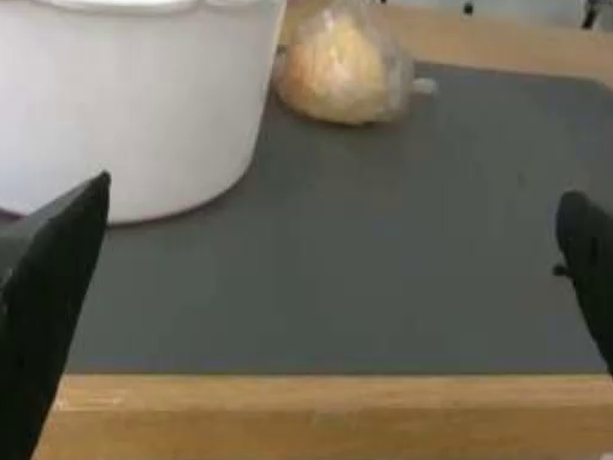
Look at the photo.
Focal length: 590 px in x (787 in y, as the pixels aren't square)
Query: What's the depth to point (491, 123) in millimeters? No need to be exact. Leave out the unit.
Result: 503
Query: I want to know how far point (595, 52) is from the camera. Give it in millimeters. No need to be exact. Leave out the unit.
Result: 785
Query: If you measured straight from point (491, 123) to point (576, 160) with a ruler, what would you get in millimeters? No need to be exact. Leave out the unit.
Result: 72
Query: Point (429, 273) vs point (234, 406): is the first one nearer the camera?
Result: No
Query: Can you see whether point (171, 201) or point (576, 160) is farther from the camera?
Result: point (576, 160)
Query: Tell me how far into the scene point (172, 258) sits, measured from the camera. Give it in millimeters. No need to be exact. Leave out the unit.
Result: 290
